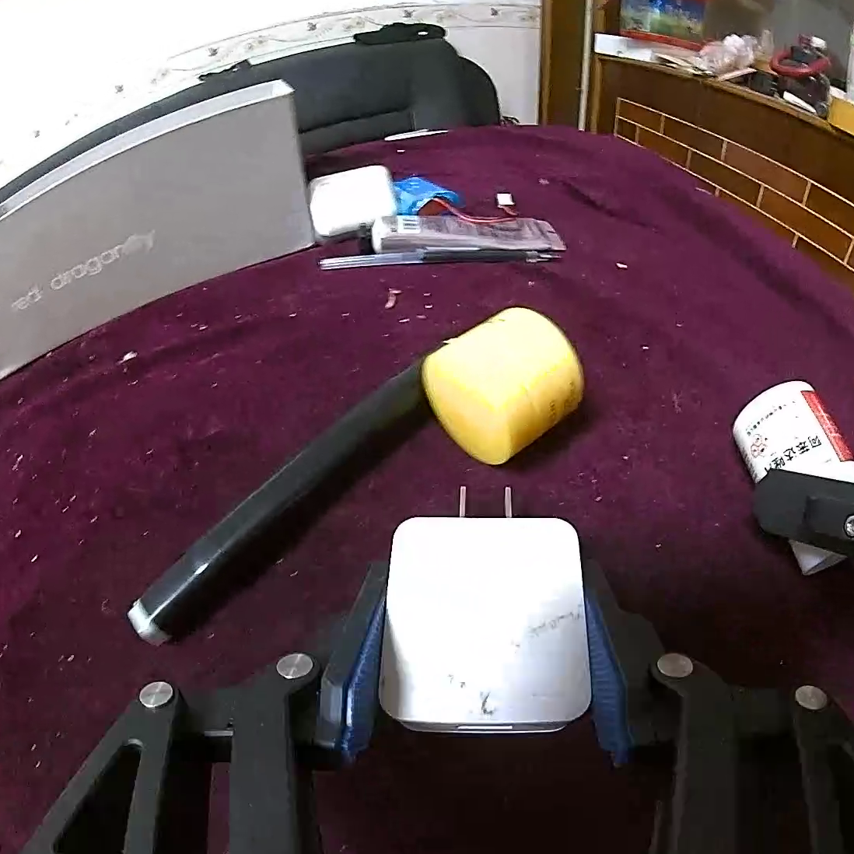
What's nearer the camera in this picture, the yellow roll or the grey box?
The yellow roll
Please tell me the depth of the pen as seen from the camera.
231 millimetres
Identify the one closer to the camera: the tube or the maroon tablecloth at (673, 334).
The maroon tablecloth
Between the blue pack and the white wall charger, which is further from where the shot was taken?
The blue pack
